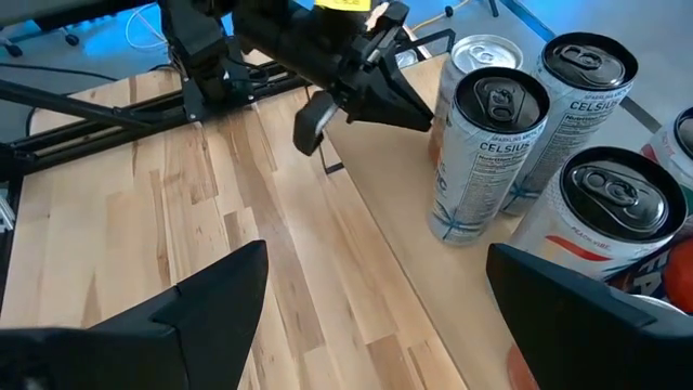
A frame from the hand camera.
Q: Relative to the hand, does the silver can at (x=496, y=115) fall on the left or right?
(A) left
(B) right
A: B
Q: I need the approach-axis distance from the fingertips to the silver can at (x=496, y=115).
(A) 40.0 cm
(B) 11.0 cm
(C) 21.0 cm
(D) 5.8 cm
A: B
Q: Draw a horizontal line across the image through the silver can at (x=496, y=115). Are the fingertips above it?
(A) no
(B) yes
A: A
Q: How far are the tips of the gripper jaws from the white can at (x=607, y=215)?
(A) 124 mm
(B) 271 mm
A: A
